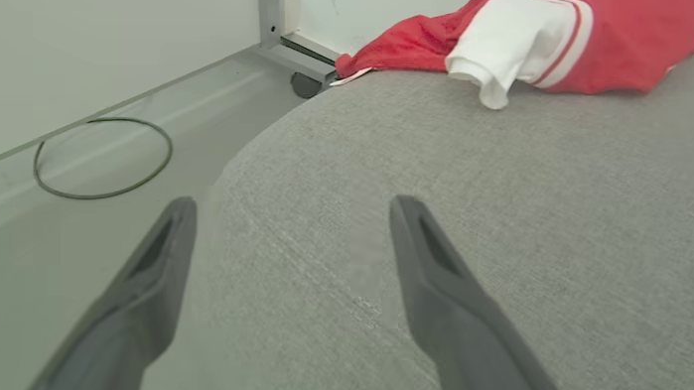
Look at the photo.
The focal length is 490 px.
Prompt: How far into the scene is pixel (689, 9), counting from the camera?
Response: roughly 36.7 cm

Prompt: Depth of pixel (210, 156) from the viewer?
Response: roughly 81.8 cm

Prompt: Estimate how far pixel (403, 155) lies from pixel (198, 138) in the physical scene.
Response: roughly 64.0 cm

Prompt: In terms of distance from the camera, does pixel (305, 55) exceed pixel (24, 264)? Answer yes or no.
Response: yes

